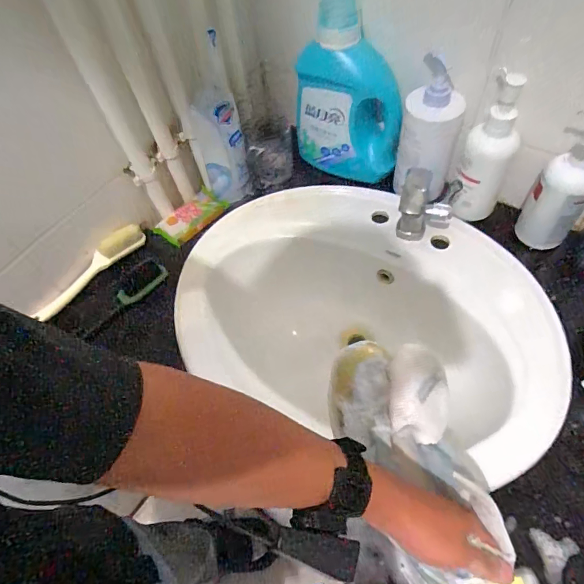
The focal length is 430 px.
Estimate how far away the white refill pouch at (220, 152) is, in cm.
69.3
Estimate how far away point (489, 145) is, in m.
0.557
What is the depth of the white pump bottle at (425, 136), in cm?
63.2
